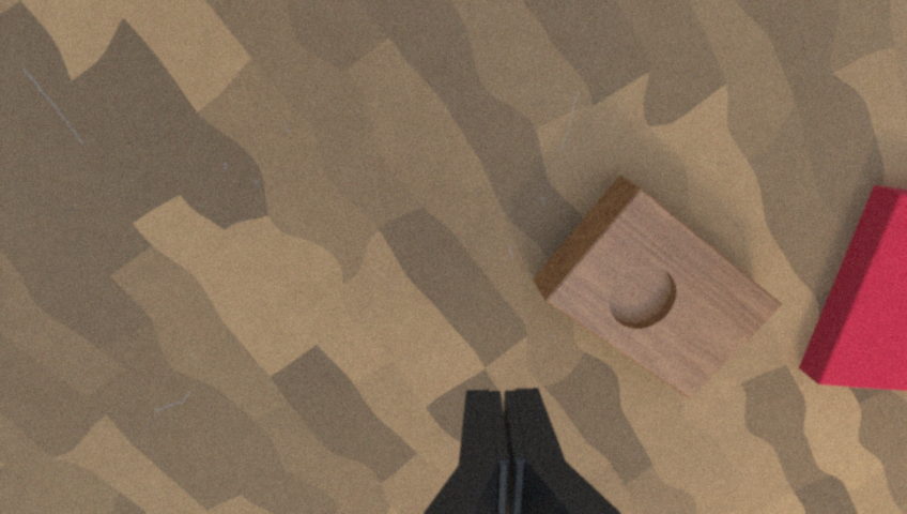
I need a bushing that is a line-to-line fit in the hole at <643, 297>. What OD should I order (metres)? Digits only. 0.02
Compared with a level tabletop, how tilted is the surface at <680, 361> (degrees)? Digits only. 0
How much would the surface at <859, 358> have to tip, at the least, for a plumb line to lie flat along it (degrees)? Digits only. 90
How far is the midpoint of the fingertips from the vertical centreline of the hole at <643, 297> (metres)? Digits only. 0.06
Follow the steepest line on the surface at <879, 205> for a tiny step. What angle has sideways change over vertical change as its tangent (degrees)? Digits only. 0
